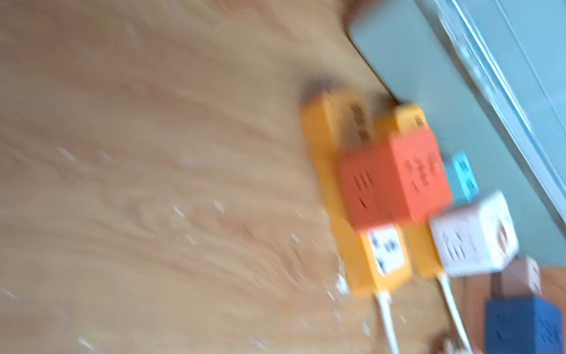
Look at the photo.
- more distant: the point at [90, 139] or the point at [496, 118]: The point at [496, 118]
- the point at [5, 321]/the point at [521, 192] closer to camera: The point at [5, 321]
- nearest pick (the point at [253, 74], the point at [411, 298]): The point at [253, 74]
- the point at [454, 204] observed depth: 353mm
